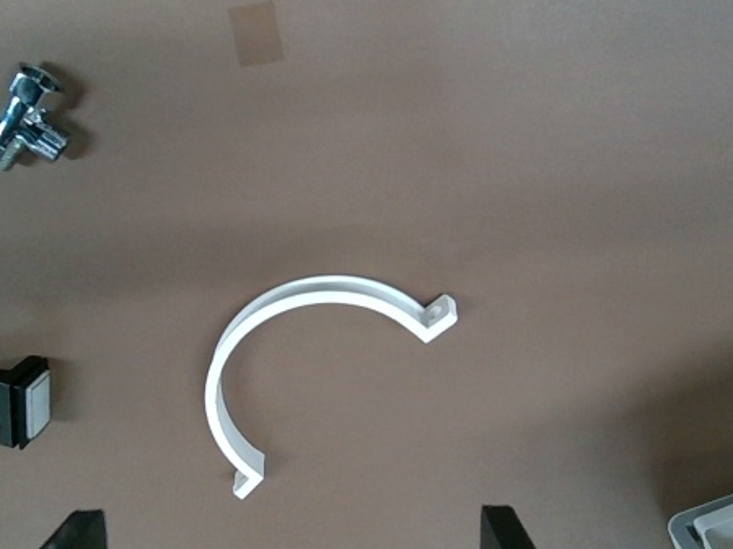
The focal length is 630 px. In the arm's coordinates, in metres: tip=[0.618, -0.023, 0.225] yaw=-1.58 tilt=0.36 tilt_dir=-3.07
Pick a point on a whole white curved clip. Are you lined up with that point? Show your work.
Whole white curved clip: at (427, 321)
Where the gripper would land: (306, 218)
Gap right in the image ≈ 0.072 m
Gap up in the image ≈ -0.063 m
Image right, in the arm's axes = (cos(yaw), sin(yaw)) = (cos(-1.58), sin(-1.58)) = (-0.009, -1.000)
Image up, in the arm's axes = (-sin(yaw), cos(yaw)) = (1.000, -0.009)
Move = gap right × image right + gap up × image up = 0.072 × (-0.009, -1.000) + (-0.063) × (1.000, -0.009) = (-0.064, -0.071) m
New position = tip + move = (0.618, -0.023) + (-0.064, -0.071) = (0.554, -0.094) m
Distance to move = √((-0.064)² + (-0.071)²) = 0.096 m
Lined up (within 0.02 m)? 0.096 ≥ 0.02, so no
